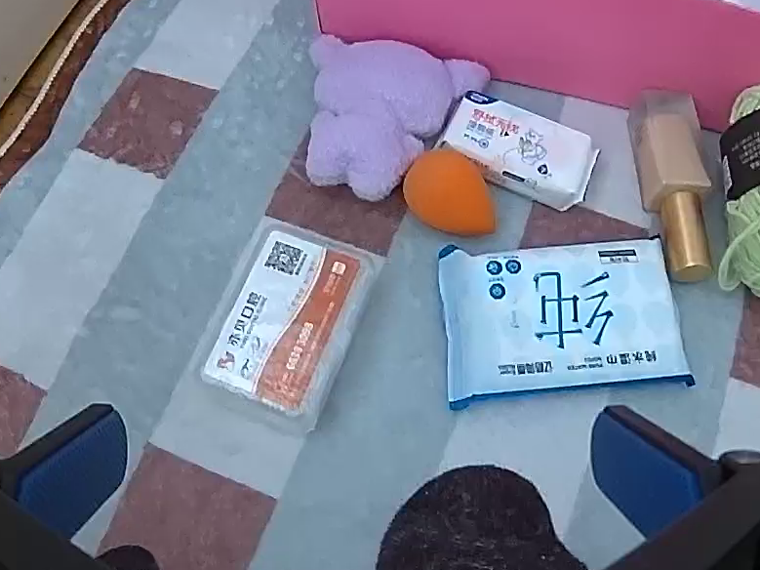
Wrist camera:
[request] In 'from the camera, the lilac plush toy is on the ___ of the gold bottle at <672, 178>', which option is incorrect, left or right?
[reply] right
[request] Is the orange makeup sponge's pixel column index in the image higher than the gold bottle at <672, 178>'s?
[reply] no
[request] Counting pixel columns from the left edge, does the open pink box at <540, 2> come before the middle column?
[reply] no
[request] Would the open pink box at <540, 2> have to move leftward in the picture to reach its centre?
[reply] yes
